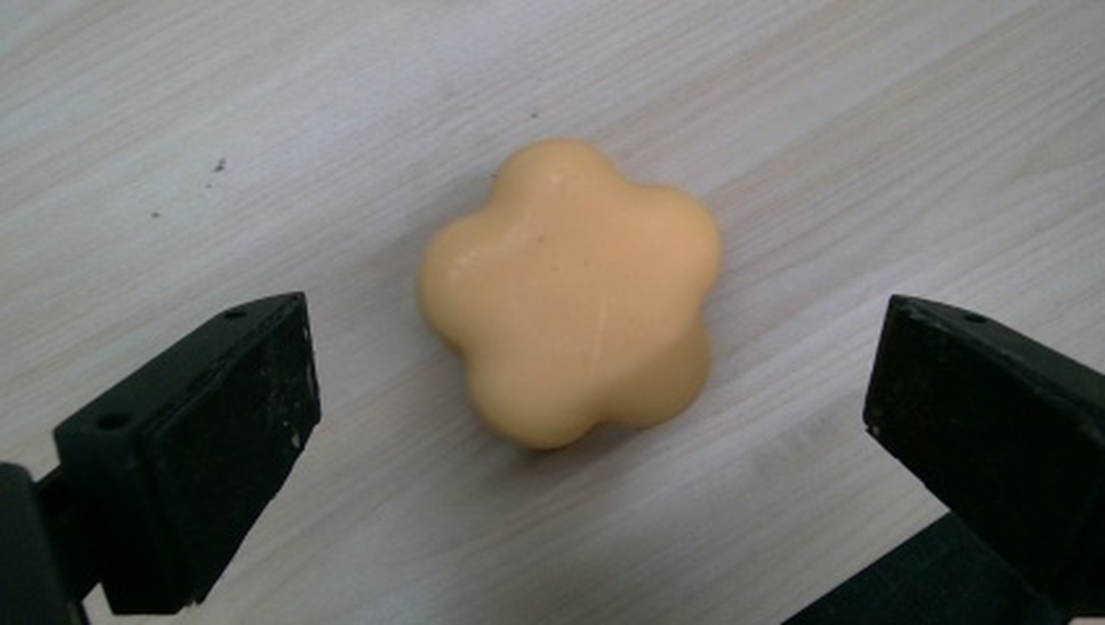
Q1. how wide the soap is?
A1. 5.8 cm

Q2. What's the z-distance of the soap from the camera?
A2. 11.0 cm

